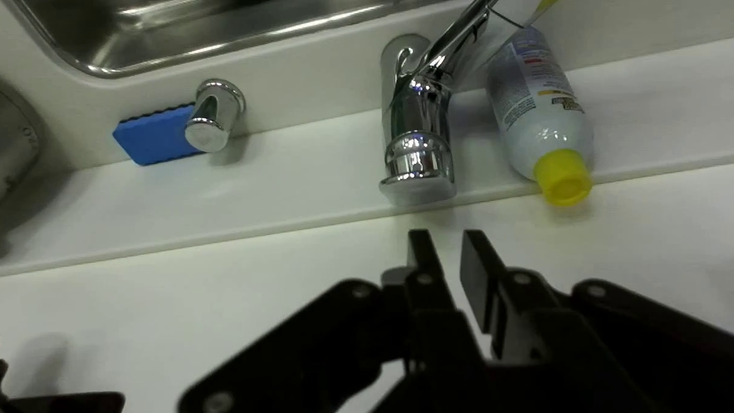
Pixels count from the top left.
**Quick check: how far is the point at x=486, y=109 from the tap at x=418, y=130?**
13.8 centimeters

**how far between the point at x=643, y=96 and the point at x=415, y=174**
24.9 centimeters

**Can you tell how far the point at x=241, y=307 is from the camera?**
37.1 centimeters

